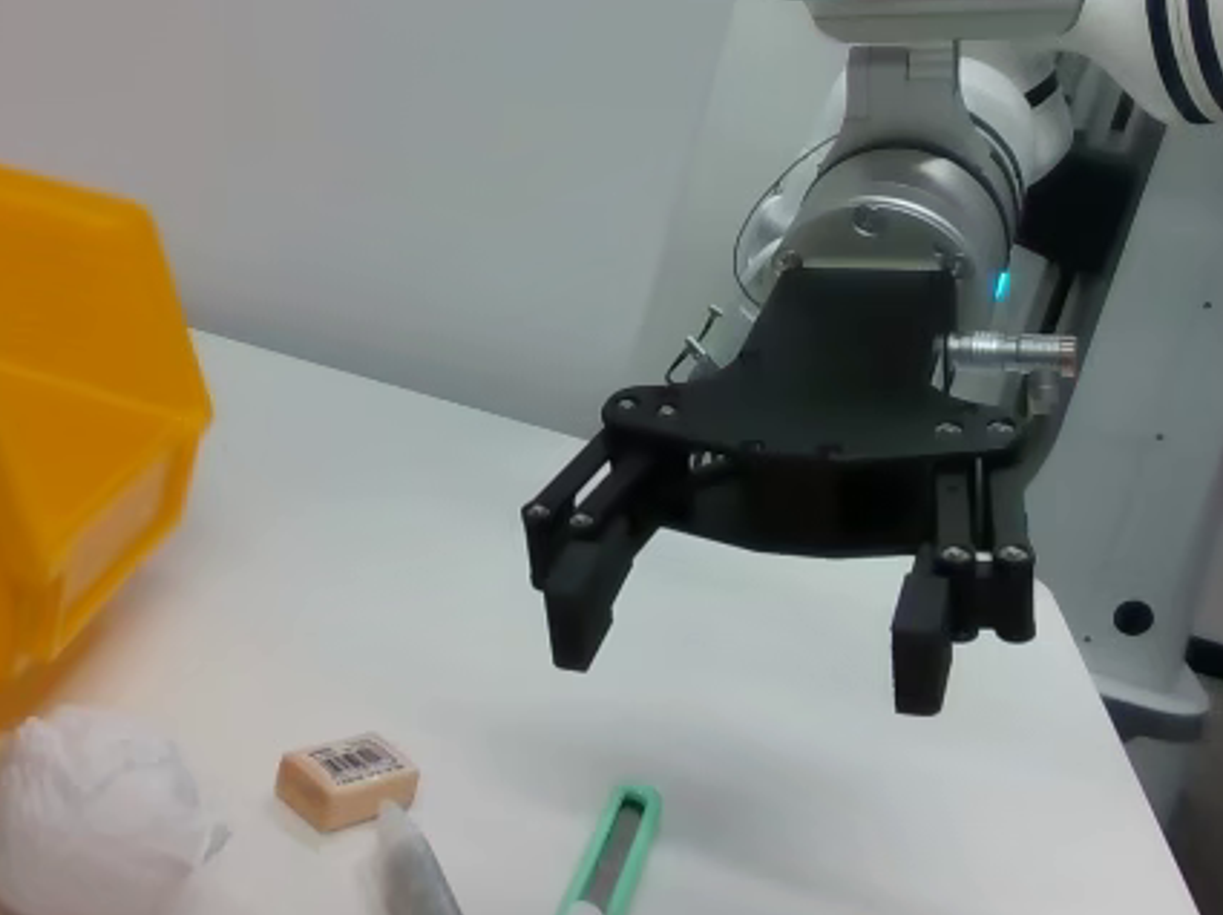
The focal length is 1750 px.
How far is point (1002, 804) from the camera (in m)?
0.57
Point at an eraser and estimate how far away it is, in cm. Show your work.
Location: (341, 781)
Edge pixels: (284, 799), (409, 763)
Size in pixels = sqrt((409 - 284)^2 + (799 - 763)^2) = 130 px
Physical size: about 3.5 cm
Distance = focal length * physical size / size in pixels = 1750 * 3.5 / 130 = 47.1 cm
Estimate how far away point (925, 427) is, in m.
0.40
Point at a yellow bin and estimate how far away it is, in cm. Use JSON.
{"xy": [7, 300], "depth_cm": 55.3}
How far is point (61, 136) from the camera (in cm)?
86.7
